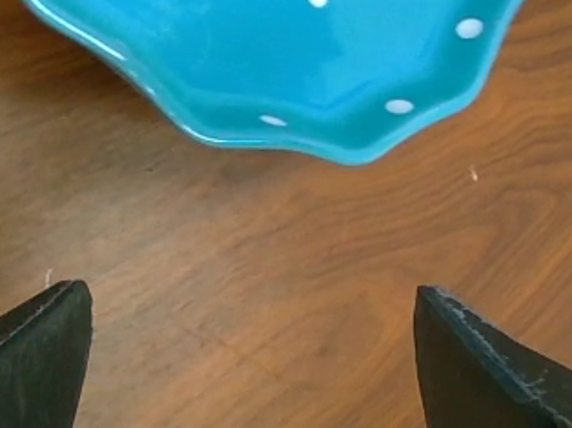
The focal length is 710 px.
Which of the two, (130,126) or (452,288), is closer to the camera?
(130,126)

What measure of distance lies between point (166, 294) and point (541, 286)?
209mm

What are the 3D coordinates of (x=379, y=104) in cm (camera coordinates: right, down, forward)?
(2.9, -3.4, 21.6)

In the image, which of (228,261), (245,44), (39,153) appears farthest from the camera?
(228,261)

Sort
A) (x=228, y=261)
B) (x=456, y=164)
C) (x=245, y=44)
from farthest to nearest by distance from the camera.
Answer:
(x=456, y=164) → (x=228, y=261) → (x=245, y=44)

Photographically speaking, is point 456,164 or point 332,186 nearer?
point 332,186

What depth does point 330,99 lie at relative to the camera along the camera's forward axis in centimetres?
21.1

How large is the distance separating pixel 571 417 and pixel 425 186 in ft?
0.781

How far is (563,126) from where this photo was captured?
14.44 inches

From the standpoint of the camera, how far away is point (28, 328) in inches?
4.47

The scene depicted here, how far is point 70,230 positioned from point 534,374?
0.168 m

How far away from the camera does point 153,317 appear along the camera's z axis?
0.807ft

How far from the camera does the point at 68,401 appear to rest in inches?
5.32

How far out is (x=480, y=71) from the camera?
0.745ft

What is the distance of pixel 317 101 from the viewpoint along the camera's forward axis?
0.683 feet

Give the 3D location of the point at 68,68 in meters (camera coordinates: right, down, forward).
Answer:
(-0.069, -0.046, 0.223)

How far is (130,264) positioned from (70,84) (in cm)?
6.2

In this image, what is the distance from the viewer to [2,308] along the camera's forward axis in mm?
218

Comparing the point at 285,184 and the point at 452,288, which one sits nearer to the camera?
the point at 285,184

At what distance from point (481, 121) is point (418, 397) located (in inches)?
5.14

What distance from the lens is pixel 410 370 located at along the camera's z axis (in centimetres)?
31.7

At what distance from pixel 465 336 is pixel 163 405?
0.163 meters

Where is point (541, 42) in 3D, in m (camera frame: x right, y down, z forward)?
(0.129, -0.086, 0.353)
